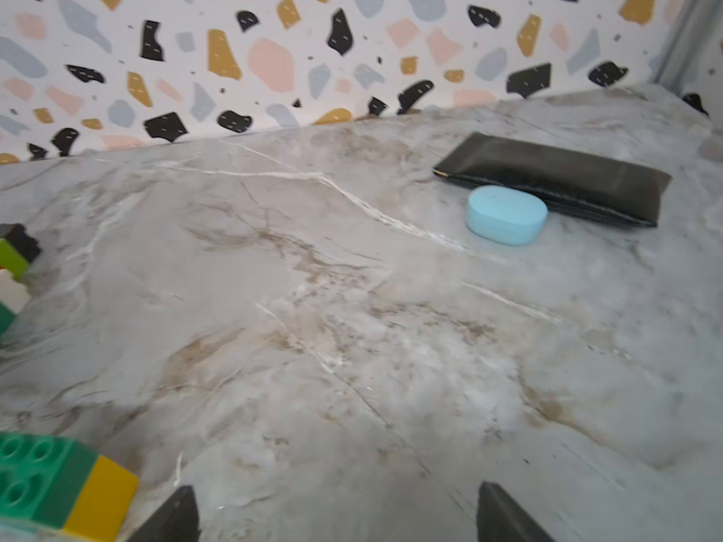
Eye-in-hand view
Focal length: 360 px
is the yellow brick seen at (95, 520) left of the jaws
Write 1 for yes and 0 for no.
1
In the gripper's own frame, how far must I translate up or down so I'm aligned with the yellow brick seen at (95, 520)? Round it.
Move 8 centimeters down.
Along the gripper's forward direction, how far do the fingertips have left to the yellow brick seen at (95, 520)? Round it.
About 5 centimeters, forward only.
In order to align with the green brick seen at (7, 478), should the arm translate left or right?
Should be left.
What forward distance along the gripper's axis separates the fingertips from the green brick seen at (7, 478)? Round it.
4 centimeters.
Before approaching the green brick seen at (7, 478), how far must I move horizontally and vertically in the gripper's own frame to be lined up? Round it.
It's 15 centimeters left and 5 centimeters down in the gripper's frame.
